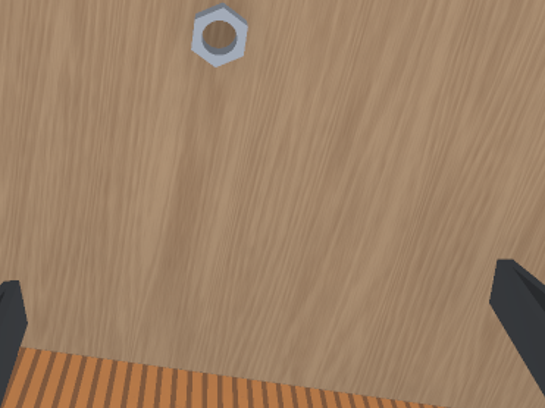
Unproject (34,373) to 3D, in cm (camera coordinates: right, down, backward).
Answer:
(-22.3, 15.9, -62.2)

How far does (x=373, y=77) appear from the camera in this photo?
257 millimetres

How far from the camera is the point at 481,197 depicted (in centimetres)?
28.7

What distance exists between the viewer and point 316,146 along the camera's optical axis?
26.9cm

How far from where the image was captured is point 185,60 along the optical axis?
248 millimetres

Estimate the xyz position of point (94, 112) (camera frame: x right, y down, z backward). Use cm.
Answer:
(-7.0, -3.6, -25.4)

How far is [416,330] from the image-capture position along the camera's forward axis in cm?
31.8

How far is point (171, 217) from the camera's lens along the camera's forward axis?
0.279m

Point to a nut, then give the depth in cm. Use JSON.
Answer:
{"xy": [225, 52], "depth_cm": 24.0}

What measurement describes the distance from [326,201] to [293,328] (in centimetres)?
6.6

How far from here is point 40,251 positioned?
0.282 metres

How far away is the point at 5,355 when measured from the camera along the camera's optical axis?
0.137 m
